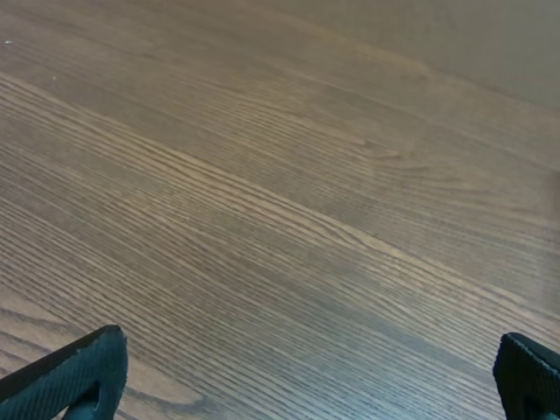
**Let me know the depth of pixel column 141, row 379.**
0.210 m.

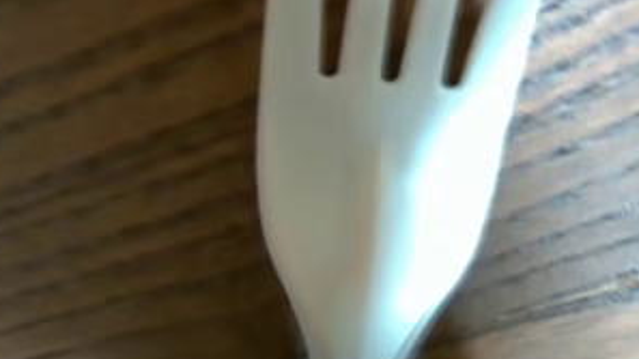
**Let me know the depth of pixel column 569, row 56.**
0.074 m.

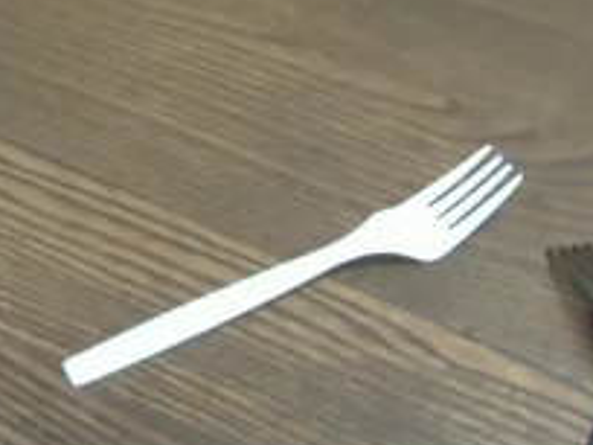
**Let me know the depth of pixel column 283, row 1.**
0.449 m.

